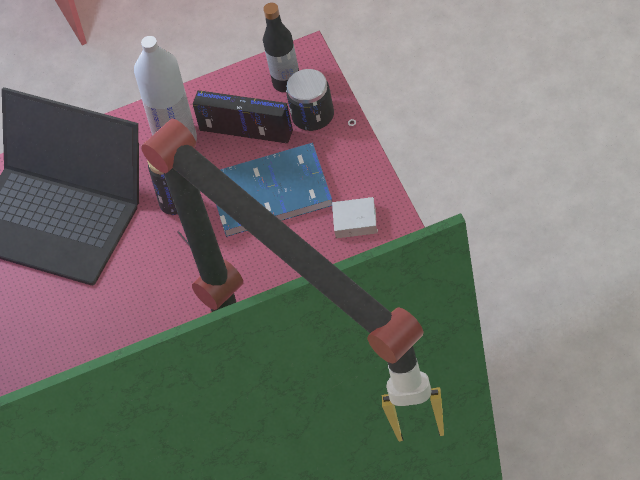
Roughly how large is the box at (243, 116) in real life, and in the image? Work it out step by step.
Actual span ≈ 19.9 cm
Edge pixels: (194, 109), (291, 123)
Span in the image = √((291 - 194)² + (123 - 109)²) = 98 px
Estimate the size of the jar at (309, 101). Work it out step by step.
Actual span ≈ 12.4 cm
Edge pixels: (303, 69), (315, 129)
Span in the image = √((315 - 303)² + (129 - 69)²) = 61 px
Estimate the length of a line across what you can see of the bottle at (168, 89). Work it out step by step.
Actual span ≈ 8.7 cm
Edge pixels: (141, 97), (183, 85)
Span in the image = √((183 - 141)² + (97 - 85)²) = 44 px
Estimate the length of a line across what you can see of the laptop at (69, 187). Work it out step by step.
Actual span ≈ 34.4 cm
Edge pixels: (67, 278), (71, 105)
Span in the image = √((71 - 67)² + (278 - 105)²) = 173 px
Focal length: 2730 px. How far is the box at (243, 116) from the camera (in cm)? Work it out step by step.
Distance = focal length · actual span / span in the image = 2730 · 19.9 / 98 = 554.4 cm
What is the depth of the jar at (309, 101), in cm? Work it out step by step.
Distance = focal length · actual span / span in the image = 2730 · 12.4 / 61 = 555.0 cm
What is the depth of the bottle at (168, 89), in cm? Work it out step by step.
Distance = focal length · actual span / span in the image = 2730 · 8.7 / 44 = 539.8 cm
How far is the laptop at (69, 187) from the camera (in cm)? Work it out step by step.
Distance = focal length · actual span / span in the image = 2730 · 34.4 / 173 = 542.8 cm
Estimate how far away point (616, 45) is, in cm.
674.1
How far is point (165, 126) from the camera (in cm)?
484.3
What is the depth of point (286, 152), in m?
5.497
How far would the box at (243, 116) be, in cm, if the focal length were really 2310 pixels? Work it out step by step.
Distance = focal length · actual span / span in the image = 2310 · 19.9 / 98 = 469.1 cm
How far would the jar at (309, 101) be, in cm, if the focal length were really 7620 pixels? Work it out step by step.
Distance = focal length · actual span / span in the image = 7620 · 12.4 / 61 = 1549.0 cm
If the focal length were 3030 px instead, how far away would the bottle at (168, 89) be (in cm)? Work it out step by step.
Distance = focal length · actual span / span in the image = 3030 · 8.7 / 44 = 599.1 cm
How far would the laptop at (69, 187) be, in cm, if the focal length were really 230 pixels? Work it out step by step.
Distance = focal length · actual span / span in the image = 230 · 34.4 / 173 = 45.7 cm
